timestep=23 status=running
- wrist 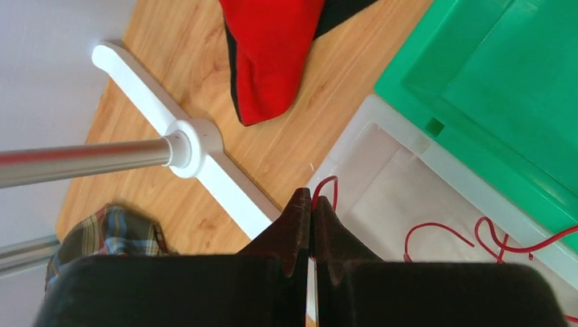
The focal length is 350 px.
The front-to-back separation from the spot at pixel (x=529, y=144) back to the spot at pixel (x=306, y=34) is sixty-two millimetres.
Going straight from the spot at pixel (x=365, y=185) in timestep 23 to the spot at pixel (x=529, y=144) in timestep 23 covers one hundred six millimetres.
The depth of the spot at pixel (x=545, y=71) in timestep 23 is one hundred seventy-seven millimetres.
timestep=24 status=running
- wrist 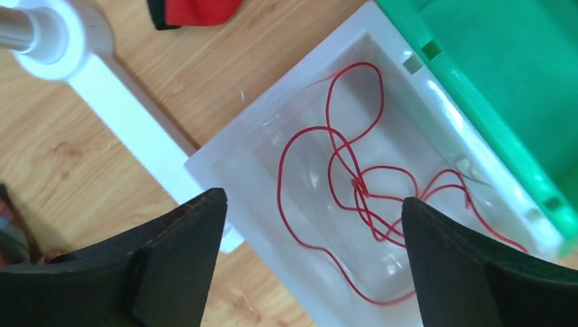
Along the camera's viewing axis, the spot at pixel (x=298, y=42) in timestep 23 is two hundred forty-seven millimetres out.
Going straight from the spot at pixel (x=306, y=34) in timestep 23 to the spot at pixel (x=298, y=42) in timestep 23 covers eight millimetres.
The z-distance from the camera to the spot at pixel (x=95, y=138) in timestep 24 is two hundred seventy-two millimetres.
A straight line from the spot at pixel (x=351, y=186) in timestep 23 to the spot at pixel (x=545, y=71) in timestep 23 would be one hundred twenty-eight millimetres long.
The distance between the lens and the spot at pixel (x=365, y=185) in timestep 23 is two hundred forty-seven millimetres.
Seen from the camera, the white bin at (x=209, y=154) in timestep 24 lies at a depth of one hundred seventy-three millimetres.
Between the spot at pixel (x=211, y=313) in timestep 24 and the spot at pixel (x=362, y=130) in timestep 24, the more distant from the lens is the spot at pixel (x=211, y=313) in timestep 24.
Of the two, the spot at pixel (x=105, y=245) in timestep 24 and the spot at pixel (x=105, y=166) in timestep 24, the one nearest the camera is the spot at pixel (x=105, y=245) in timestep 24.
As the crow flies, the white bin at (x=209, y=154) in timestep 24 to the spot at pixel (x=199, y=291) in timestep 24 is seventy millimetres.
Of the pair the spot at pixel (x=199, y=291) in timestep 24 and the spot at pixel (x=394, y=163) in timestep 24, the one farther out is the spot at pixel (x=394, y=163) in timestep 24.
